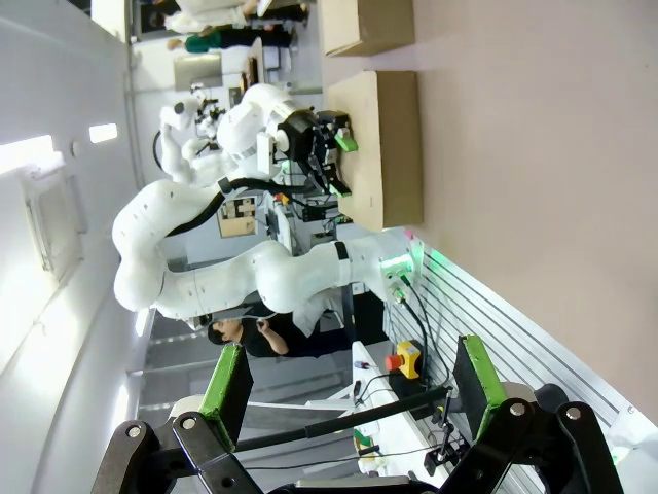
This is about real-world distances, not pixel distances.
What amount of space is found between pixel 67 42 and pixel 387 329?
12.454 ft

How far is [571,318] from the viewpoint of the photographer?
1.049 ft

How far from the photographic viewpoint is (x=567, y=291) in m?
0.323

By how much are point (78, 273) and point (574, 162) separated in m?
3.454

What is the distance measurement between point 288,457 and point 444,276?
273.9cm

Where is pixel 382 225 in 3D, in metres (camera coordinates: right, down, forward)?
(0.081, -0.043, 0.569)

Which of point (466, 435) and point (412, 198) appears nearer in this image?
point (412, 198)

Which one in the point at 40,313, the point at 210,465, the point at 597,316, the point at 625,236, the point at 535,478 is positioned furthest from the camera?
the point at 40,313

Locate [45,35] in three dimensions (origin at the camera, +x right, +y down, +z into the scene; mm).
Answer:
(-2395, -1840, 2100)

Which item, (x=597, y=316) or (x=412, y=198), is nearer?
(x=597, y=316)

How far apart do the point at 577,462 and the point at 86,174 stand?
4.099 metres

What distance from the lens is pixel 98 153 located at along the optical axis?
3537mm

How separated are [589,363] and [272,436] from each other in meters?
0.491

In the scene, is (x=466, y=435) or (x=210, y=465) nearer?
(x=210, y=465)

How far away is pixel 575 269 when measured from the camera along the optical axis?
0.310 meters

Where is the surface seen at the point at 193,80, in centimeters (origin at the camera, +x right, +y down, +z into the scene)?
(-207.4, -263.8, 505.7)

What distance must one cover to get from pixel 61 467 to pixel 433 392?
251.4cm

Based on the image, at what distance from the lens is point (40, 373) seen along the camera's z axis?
1.805 m

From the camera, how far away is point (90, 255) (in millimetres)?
3083

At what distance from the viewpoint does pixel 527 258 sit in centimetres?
37.6

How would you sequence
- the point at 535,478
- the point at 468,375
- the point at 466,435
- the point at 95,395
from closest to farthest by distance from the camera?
the point at 468,375 → the point at 535,478 → the point at 466,435 → the point at 95,395

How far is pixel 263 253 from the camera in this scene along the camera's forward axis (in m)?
0.859

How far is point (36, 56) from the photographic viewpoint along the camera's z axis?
2000 millimetres
